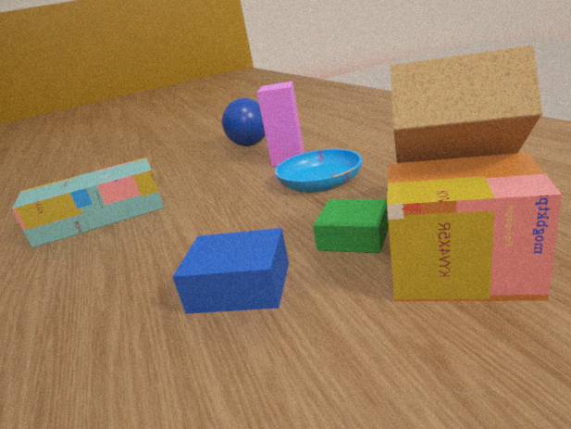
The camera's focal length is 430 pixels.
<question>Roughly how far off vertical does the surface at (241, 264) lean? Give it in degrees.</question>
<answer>Approximately 90 degrees.</answer>
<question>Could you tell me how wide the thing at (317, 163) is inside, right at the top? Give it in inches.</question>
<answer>Approximately 2.9 inches.</answer>
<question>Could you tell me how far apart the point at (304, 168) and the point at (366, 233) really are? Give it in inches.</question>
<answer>Approximately 6.6 inches.</answer>
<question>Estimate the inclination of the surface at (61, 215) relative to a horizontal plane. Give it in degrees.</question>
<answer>Approximately 90 degrees.</answer>
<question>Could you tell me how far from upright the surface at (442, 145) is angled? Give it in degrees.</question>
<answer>Approximately 49 degrees.</answer>
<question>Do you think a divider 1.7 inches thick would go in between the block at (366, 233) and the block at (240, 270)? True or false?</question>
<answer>False.</answer>
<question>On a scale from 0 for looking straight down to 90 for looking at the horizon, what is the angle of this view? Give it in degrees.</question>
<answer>Approximately 65 degrees.</answer>
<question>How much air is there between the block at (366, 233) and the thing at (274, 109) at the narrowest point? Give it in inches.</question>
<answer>Approximately 5.6 inches.</answer>
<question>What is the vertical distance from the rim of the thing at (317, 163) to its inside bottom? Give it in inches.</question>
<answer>Approximately 0.5 inches.</answer>
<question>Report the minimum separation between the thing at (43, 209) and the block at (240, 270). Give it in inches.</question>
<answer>Approximately 5.2 inches.</answer>
